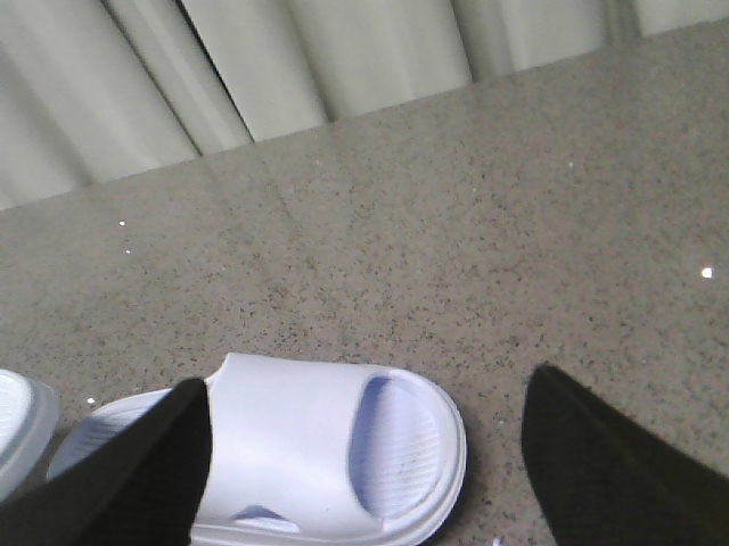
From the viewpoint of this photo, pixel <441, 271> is 380 mm away.
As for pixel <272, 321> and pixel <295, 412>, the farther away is pixel <272, 321>.
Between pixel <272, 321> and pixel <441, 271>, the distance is 125 mm.
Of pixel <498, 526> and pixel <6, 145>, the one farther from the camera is pixel <6, 145>.
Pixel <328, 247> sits 446 mm from the camera.
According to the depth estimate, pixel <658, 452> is 80 mm from the camera.
